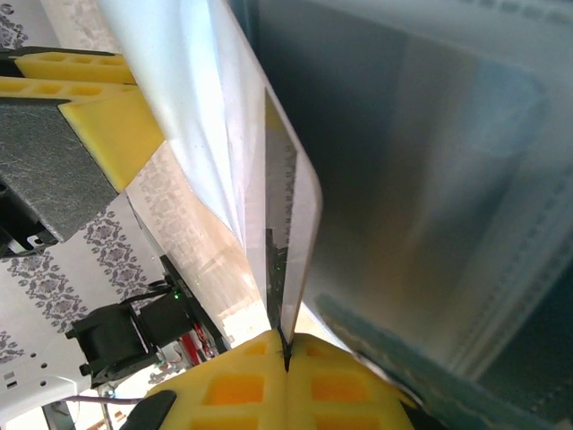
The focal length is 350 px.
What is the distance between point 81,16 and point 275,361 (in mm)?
327

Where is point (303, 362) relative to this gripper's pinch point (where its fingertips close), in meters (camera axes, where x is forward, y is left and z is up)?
(-0.020, -0.003, 0.005)

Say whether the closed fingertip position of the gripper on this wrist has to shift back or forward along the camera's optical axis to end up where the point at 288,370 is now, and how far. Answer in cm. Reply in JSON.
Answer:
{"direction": "back", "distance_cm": 2.2}

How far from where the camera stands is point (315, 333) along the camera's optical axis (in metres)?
0.146

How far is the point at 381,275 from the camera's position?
0.288ft

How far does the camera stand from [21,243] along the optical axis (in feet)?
0.462

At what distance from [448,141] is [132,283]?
835 mm

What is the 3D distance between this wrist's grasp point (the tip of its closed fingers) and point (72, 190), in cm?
9.7

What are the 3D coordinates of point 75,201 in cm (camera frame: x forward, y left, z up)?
(13.0, 7.8, 0.7)

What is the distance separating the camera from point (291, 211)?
71mm

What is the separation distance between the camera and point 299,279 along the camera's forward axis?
74 millimetres

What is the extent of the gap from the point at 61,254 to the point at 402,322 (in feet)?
2.445

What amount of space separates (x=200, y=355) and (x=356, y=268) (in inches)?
19.42

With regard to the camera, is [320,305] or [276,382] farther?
[320,305]

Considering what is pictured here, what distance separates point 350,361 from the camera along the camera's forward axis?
7.4 cm

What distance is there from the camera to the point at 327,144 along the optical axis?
83 millimetres

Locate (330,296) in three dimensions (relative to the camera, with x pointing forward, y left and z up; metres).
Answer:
(0.117, -0.015, -0.026)

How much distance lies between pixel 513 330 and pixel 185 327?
0.469 meters

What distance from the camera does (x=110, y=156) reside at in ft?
0.407

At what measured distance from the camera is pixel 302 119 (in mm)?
86

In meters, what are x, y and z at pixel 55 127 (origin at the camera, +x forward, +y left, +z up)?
(0.113, 0.075, 0.030)

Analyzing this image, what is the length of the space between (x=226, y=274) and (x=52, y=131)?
5.79 inches

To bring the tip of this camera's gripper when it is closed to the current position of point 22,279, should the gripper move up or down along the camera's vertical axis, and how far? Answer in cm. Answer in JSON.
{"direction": "down", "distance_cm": 7.8}

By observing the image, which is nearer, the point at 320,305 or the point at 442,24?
the point at 442,24

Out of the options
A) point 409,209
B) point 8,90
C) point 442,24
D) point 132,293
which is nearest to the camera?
point 442,24

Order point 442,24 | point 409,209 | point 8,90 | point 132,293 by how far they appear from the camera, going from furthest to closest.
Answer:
point 132,293
point 8,90
point 409,209
point 442,24
